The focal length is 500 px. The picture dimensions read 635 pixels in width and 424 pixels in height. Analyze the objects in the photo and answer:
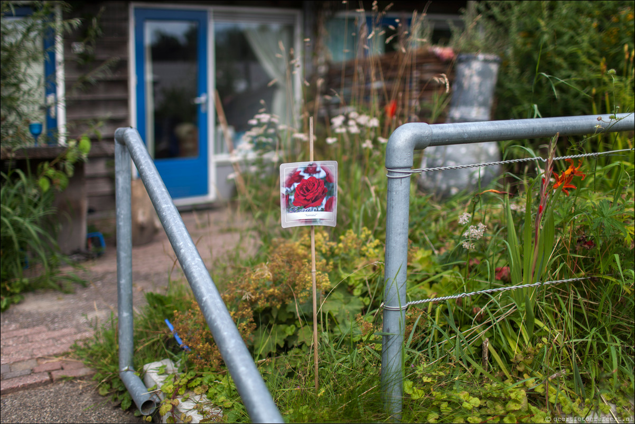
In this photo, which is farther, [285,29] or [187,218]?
[285,29]

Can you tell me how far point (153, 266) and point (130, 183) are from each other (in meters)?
1.85

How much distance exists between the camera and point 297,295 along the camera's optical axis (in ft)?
6.82

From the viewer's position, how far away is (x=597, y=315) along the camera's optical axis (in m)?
1.88

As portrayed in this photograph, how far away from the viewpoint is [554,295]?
1.93 meters

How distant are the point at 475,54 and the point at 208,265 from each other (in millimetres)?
3097

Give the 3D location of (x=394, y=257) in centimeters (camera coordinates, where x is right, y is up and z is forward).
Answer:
(23, -14, 151)

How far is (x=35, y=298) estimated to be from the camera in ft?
10.4

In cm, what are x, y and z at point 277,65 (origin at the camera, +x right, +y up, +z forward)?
(-52, 193, 658)

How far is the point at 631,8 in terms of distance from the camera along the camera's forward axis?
3652 millimetres

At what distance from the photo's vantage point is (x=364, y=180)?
9.83 ft

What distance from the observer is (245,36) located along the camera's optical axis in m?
6.25

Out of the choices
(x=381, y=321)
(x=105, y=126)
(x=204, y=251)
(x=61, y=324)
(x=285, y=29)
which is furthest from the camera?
(x=285, y=29)

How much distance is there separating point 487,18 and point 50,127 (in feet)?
16.6

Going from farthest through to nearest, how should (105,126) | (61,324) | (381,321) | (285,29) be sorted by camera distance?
1. (285,29)
2. (105,126)
3. (61,324)
4. (381,321)

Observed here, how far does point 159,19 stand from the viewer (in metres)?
5.47

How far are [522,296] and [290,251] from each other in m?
1.01

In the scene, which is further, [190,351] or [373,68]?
[373,68]

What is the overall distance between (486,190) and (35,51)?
3462mm

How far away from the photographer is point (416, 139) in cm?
145

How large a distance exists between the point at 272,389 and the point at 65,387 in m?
1.11

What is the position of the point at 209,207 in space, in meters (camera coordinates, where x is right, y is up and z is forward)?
(-1.25, 0.05, 5.82)

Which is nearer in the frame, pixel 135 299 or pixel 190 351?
pixel 190 351
